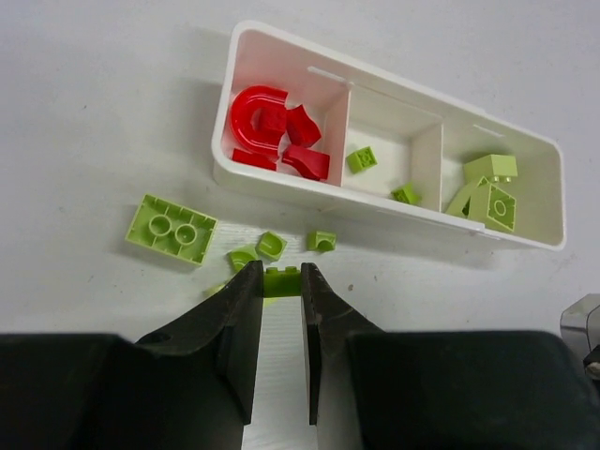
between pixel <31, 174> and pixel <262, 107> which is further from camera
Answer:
Pixel <262, 107> lies farther out.
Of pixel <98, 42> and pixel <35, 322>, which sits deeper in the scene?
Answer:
It would be pixel <98, 42>.
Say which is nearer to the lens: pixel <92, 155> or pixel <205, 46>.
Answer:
Pixel <92, 155> is the nearer one.
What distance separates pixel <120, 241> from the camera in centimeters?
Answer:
Looks like 23.1 cm.
